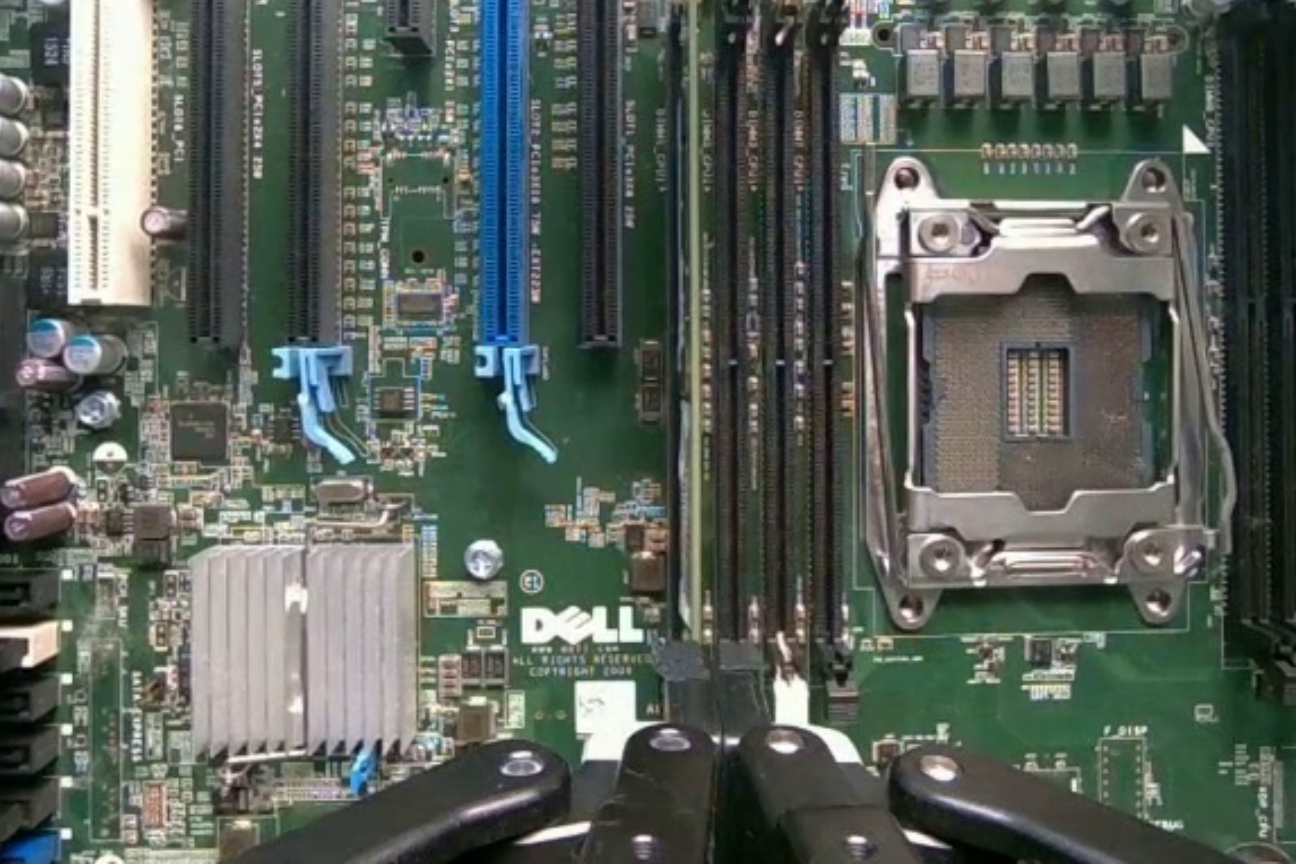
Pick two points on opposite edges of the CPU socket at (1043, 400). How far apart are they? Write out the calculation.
Physical size ~ 8.4 cm
Opposite edges: (1039, 201), (1048, 584)
Size in the image = sqrt((1048 - 1039)**2 + (584 - 201)**2) = 383 px
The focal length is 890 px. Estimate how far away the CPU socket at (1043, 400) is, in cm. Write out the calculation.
Depth = focal length * physical size / size in the image = 890 * 8.4 / 383 = 19.5 cm
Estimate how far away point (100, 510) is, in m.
0.193
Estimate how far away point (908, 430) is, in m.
0.196
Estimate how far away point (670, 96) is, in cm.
19.7
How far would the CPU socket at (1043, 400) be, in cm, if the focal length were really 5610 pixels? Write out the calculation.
Depth = focal length * physical size / size in the image = 5610 * 8.4 / 383 = 123.0 cm
